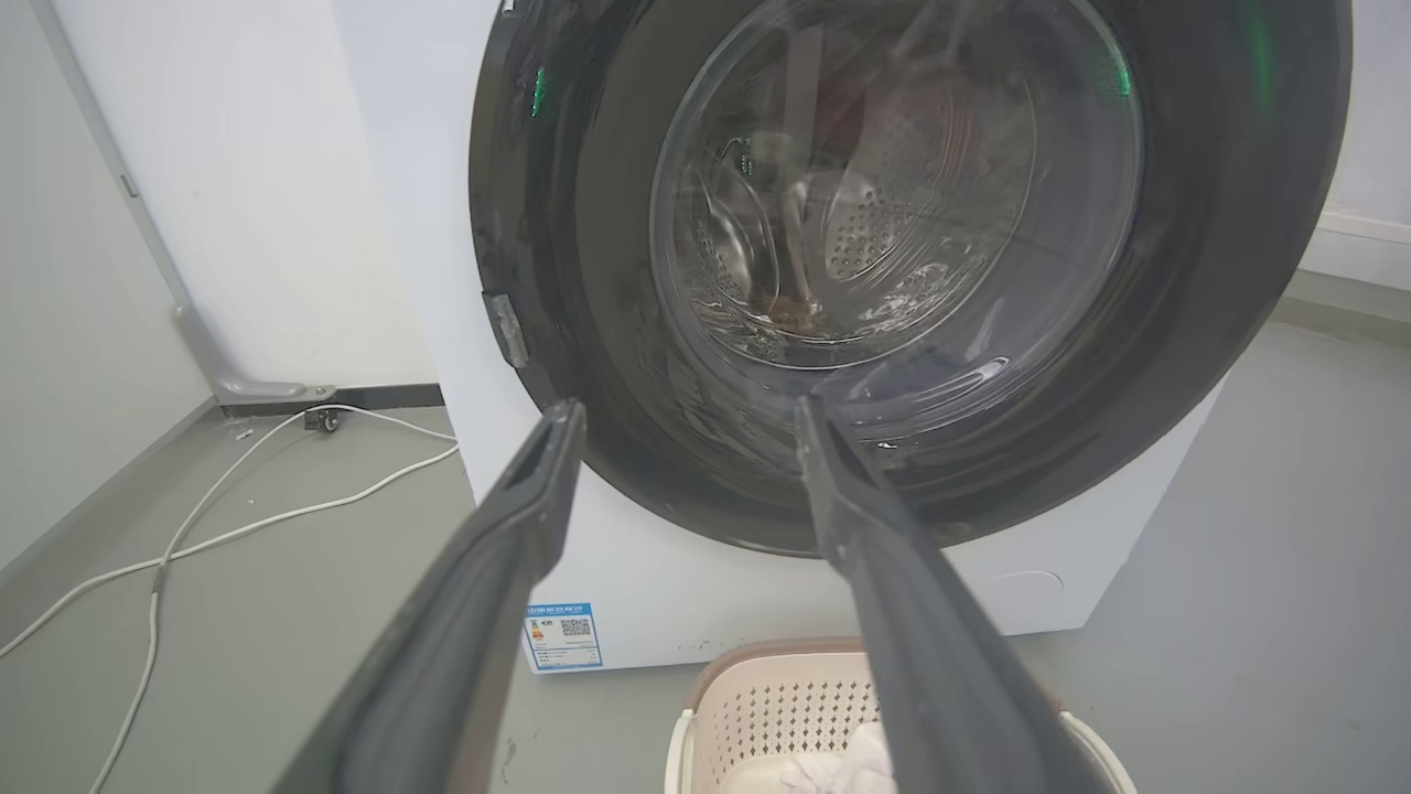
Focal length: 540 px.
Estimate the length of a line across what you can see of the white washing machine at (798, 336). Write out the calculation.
Actual size ≈ 54.9 cm
Edge pixels: (428, 336), (1251, 336)
Size in pixels = 1251 − 428 = 823 px
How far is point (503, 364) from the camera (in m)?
0.373
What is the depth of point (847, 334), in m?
0.426
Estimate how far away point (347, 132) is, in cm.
79.8
